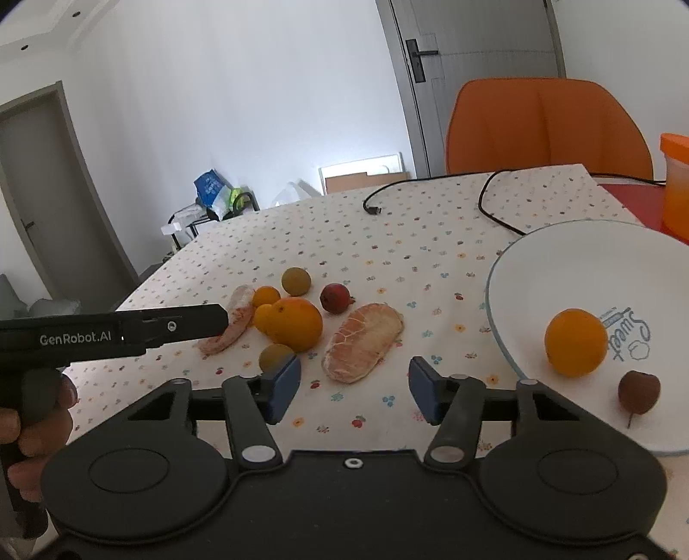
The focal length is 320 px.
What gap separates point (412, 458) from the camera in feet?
0.183

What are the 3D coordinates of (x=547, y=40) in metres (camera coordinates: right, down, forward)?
(0.924, -1.171, 0.986)

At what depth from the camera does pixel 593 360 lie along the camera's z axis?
12.5 centimetres

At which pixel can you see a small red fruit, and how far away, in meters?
(336, 297), 0.248 meters

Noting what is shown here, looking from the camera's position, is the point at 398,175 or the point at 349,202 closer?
the point at 349,202

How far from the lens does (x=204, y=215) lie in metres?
1.818

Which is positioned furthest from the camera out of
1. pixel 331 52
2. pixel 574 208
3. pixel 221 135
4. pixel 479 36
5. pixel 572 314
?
pixel 221 135

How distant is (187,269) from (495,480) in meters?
0.464

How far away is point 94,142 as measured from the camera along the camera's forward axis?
177.8 cm

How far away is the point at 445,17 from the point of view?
3.483 ft

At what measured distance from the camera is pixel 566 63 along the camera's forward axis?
3.304 feet

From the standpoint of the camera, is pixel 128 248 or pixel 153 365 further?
pixel 128 248

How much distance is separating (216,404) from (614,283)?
0.256 meters

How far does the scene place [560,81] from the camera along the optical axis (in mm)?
489

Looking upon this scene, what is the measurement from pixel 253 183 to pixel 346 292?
1.780 meters

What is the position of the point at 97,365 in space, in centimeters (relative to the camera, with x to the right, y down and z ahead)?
(-29.8, 9.3, 27.6)

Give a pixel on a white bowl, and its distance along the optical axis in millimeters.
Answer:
(560, 267), 201 millimeters

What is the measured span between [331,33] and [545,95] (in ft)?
3.988

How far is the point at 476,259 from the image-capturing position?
26.5 cm

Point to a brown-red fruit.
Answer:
(638,390)
